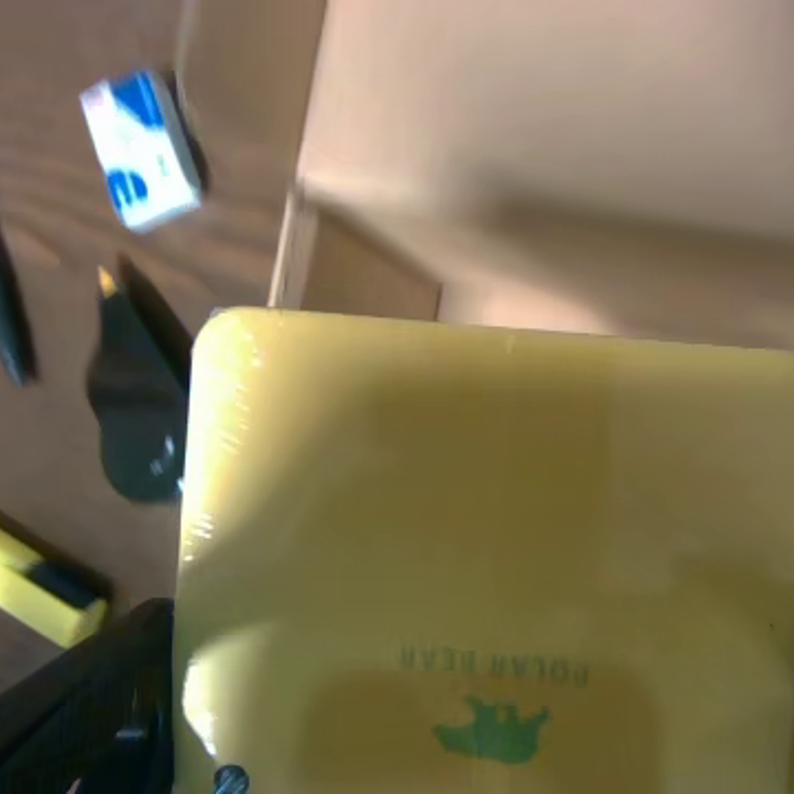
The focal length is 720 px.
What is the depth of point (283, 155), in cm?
27.4
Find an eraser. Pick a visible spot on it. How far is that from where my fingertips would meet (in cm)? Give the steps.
Where the fingertips would meet: at (475, 656), depth ≈ 9.5 cm
Eraser: at (126, 102), depth ≈ 27.4 cm
Forward = object depth − fingertip depth = 27.4 − 9.5 = 17.9 cm
Right of the fingertips ≈ -13.5 cm
Down from the fingertips ≈ -14.7 cm
Total distance = √(forward² + right² + down²) = √(17.9² + (-13.5)² + (-14.7)²) = 26.8 cm
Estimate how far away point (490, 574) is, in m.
0.087
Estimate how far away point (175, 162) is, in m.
0.269
